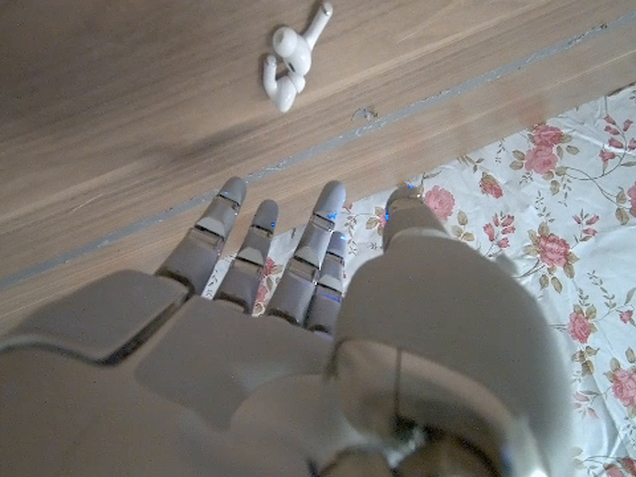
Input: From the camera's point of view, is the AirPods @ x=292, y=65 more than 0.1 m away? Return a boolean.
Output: true
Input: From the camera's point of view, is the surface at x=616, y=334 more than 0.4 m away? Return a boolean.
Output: true
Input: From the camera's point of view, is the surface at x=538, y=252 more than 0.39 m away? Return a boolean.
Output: true
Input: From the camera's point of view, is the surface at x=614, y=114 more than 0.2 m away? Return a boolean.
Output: true
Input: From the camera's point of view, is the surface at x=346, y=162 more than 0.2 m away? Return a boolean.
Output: true
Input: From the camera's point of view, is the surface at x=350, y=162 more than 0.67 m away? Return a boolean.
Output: false
